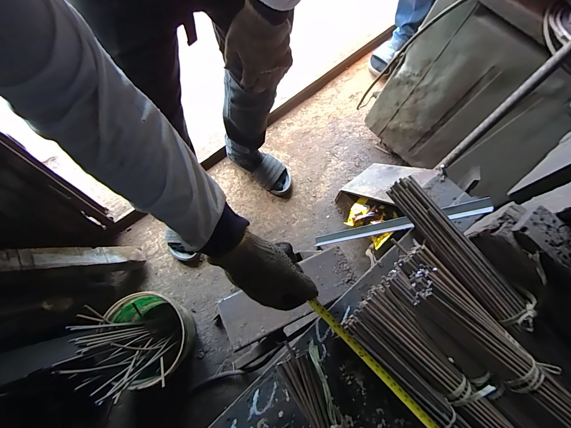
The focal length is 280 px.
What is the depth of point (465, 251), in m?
0.434
